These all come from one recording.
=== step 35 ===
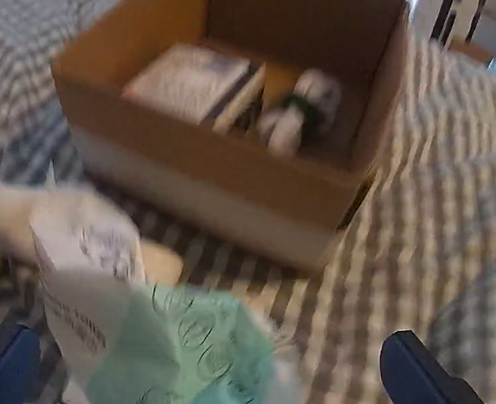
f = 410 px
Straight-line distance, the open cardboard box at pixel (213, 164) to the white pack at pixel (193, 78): 10.1 cm.
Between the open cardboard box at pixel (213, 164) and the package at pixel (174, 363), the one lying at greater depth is the open cardboard box.
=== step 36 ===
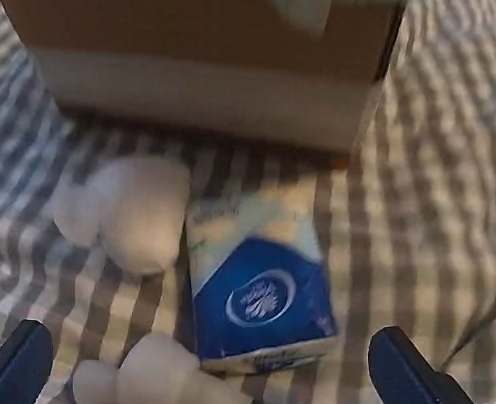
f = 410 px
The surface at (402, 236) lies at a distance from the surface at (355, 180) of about 4.6 cm.
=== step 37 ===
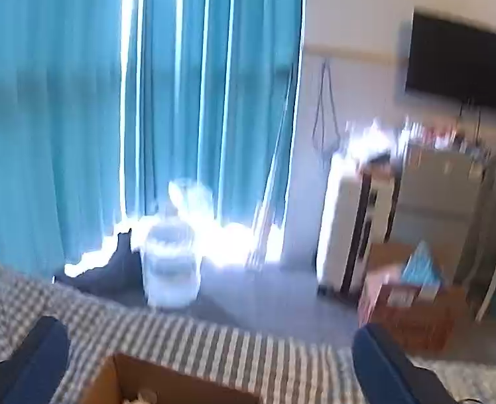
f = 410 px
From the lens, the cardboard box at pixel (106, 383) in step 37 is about 42.4 cm away.
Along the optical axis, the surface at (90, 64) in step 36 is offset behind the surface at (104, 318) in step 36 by 2.4 cm.
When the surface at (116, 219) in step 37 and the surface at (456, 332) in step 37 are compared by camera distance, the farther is the surface at (116, 219) in step 37.
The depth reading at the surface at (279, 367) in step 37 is 58.0 cm.
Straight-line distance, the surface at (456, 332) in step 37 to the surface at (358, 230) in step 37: 69.8 cm.
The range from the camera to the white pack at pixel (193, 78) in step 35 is 27.4 cm.
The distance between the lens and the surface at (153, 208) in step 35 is 28.2 cm.
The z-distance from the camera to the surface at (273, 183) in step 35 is 19.4 cm.
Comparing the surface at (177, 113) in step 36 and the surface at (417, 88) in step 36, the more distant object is the surface at (417, 88) in step 36.
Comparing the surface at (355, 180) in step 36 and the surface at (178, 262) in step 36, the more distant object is the surface at (355, 180) in step 36.
